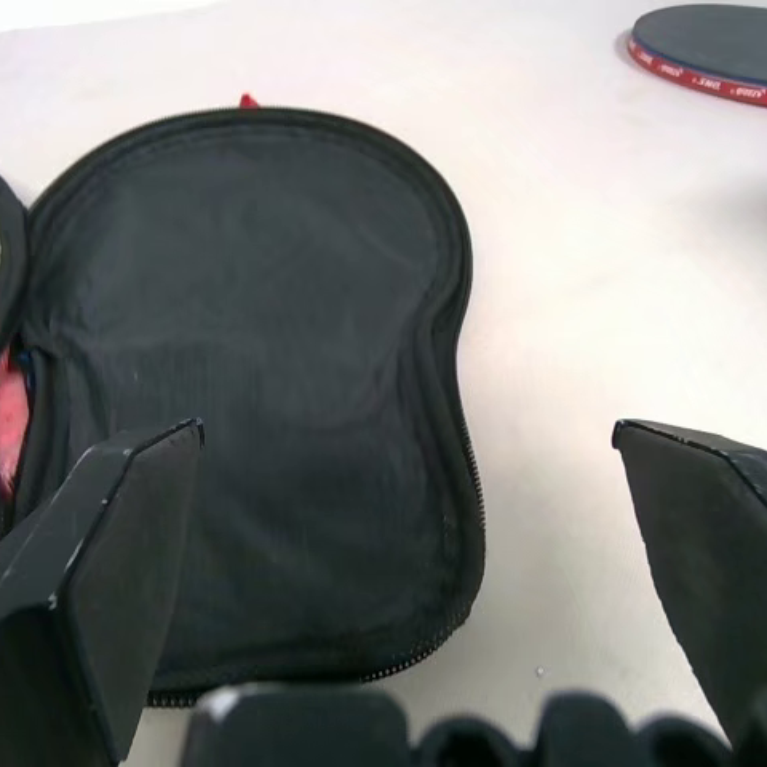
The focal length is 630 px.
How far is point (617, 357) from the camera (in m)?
0.213
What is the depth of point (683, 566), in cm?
8.5
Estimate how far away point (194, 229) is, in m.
0.254
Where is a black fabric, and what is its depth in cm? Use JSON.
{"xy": [254, 272], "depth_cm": 23.7}
